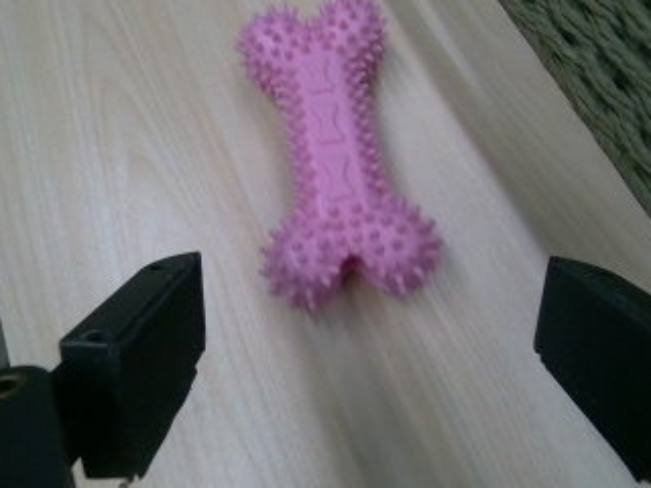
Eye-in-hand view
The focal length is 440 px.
Between the spiky toy located at <338, 153> and the point at <438, 153>, the more distant from the lens is the point at <438, 153>.
The image puts the point at <98, 293> at a depth of 17.1 cm.
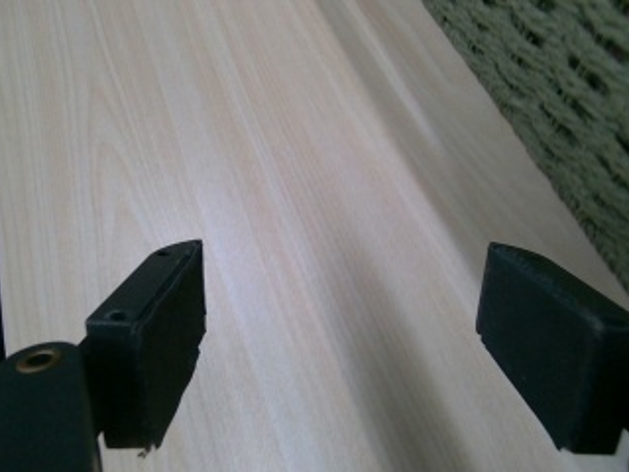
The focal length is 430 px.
Between the basket wall located at <614, 128> and the point at <240, 278>, the more distant from the lens is the point at <240, 278>.
The image puts the point at <148, 191> at a depth of 20.1 cm.
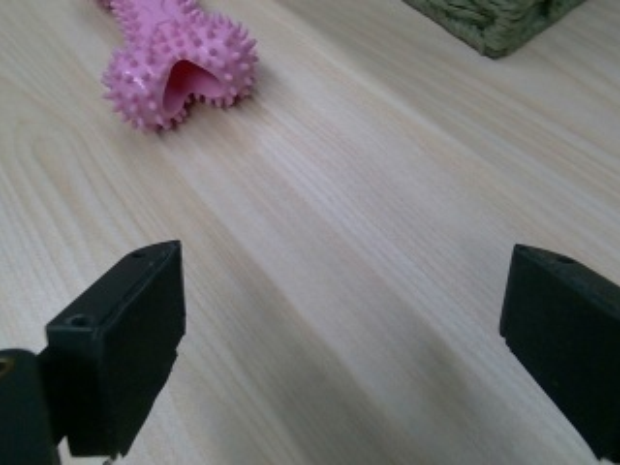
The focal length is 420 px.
Between the point at <448, 351> and the toy located at <181, 64>, the more distant from the lens is the toy located at <181, 64>.
The image puts the point at <4, 90> at a depth of 18.7 cm.
